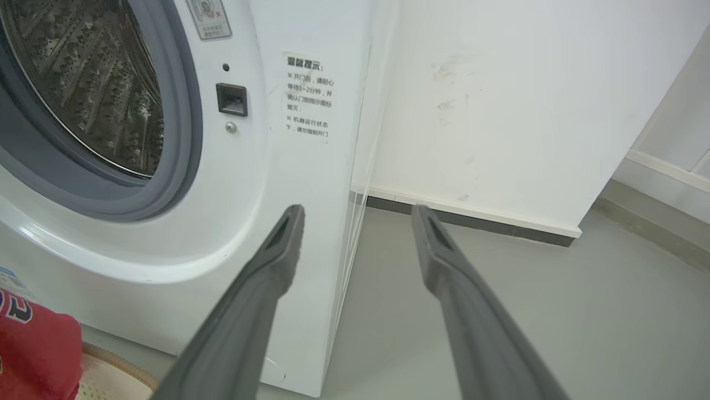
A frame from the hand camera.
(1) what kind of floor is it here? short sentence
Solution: It's a plain, smooth grey floor.
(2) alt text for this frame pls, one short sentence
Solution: A gripper's two grey fingers in front of a white front-loading washing machine with its drum visible.
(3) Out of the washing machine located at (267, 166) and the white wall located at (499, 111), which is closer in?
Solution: the washing machine
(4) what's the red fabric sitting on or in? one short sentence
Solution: The red fabric is in or on a cream basket at the lower left.
